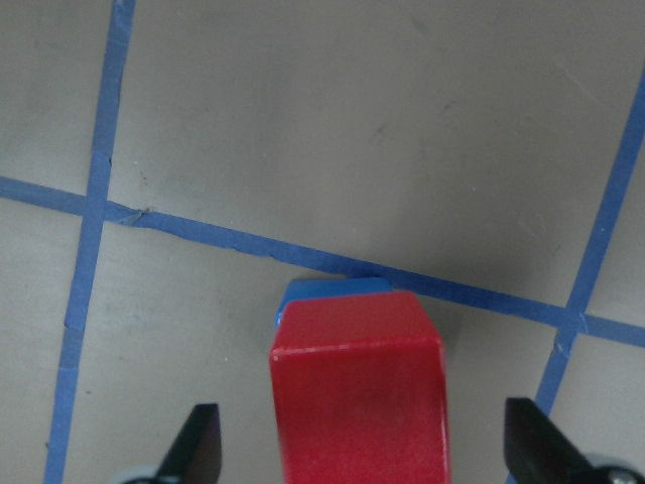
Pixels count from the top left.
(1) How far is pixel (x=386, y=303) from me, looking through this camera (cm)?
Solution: approx. 16.5 centimeters
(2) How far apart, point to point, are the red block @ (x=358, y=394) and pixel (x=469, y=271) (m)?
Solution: approx. 0.114 meters
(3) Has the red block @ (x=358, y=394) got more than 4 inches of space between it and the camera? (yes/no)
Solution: yes
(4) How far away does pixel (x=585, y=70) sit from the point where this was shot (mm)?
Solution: approx. 209 millimeters
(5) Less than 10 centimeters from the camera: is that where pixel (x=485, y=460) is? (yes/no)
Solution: no
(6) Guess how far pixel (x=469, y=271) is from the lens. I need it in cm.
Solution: approx. 22.6 centimeters
